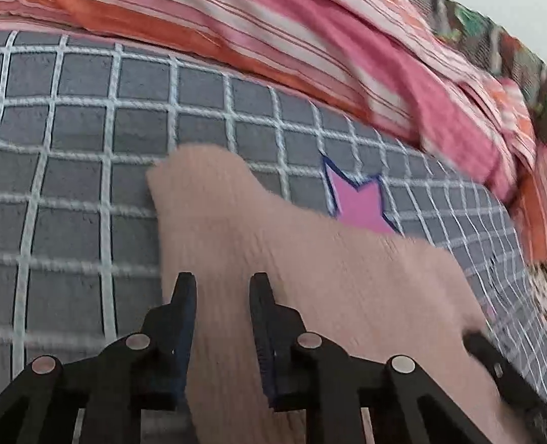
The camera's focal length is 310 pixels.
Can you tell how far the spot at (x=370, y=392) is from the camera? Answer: 6.8 centimeters
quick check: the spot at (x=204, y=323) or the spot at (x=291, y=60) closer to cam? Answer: the spot at (x=204, y=323)
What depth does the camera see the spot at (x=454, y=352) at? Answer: 14.5 centimeters
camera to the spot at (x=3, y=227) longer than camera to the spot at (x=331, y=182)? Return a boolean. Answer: false
